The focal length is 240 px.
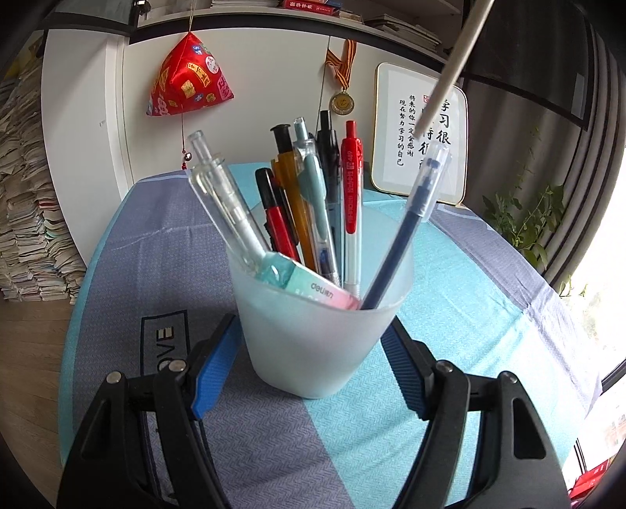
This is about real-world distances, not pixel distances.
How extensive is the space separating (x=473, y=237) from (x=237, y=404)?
36.3cm

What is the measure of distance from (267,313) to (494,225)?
2.157 ft

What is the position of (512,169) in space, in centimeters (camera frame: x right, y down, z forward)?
(66.3, -28.9, 56.0)

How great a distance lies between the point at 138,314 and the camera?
14.7 centimetres

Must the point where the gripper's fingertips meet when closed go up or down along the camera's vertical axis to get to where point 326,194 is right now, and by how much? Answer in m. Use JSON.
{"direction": "up", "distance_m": 0.062}

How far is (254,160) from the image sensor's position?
1.951 ft

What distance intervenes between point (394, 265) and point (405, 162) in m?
0.329

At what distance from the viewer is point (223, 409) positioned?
11.1cm

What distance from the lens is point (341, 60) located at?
1.557 feet

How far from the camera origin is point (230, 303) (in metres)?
0.174

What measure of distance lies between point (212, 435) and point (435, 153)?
17.5cm

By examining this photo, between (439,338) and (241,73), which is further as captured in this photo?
(241,73)

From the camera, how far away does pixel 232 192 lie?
73 millimetres

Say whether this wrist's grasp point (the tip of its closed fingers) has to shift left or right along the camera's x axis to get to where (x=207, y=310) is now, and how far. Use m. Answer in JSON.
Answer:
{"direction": "left", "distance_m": 0.080}

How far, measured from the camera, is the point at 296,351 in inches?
3.46

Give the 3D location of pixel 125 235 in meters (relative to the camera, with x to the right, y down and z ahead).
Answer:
(-0.215, -0.023, 0.210)

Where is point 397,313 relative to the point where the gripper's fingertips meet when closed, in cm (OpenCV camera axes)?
(6.9, 1.3, 5.6)

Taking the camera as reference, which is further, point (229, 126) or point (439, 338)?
point (229, 126)

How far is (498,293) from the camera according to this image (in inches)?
8.55

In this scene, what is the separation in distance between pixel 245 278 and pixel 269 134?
23.25 inches

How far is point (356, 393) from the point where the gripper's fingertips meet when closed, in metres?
0.058

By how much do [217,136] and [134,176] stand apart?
258 millimetres

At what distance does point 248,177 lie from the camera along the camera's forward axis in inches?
13.82

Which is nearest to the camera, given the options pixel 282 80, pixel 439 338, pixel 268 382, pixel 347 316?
pixel 347 316

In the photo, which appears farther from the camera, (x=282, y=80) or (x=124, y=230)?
(x=282, y=80)

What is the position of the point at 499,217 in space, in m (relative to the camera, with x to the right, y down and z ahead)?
(0.494, -0.104, 0.495)

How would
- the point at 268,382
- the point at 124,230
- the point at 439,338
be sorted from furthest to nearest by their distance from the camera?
the point at 124,230 → the point at 439,338 → the point at 268,382
